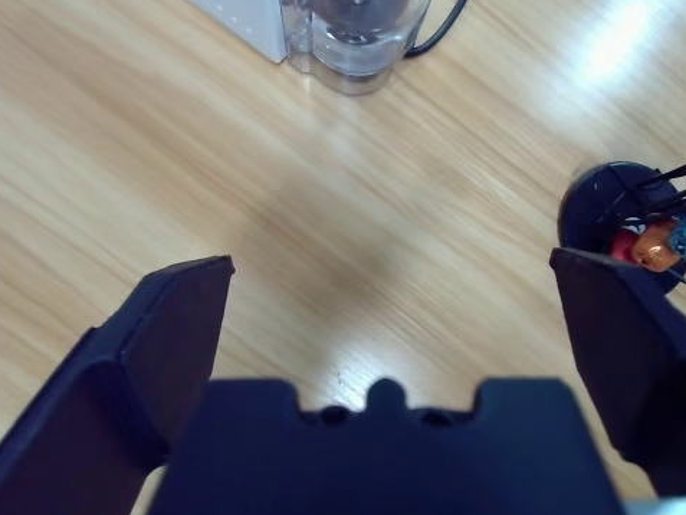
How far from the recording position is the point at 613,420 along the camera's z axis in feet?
0.28

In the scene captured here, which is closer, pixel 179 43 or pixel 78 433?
pixel 78 433

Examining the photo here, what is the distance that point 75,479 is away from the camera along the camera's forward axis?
0.07 m

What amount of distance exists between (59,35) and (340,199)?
22.0 cm

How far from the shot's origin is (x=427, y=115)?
12.68 inches

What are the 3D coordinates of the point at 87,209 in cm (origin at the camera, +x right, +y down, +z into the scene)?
(-16.6, -3.1, 29.8)

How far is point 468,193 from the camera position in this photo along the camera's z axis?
315 millimetres

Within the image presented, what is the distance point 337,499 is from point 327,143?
0.958 feet

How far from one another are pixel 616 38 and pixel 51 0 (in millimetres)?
428

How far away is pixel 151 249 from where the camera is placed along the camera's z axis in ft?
0.97

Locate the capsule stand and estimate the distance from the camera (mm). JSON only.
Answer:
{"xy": [607, 197], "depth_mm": 311}

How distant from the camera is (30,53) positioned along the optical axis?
311 millimetres

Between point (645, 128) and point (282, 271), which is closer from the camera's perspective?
point (282, 271)

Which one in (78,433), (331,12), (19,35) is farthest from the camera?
(19,35)

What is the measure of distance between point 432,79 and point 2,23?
0.30 metres

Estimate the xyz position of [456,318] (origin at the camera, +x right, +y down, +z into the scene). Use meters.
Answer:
(0.082, 0.044, 0.301)

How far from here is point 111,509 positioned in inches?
2.98

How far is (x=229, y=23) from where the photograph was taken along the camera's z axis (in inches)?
12.28
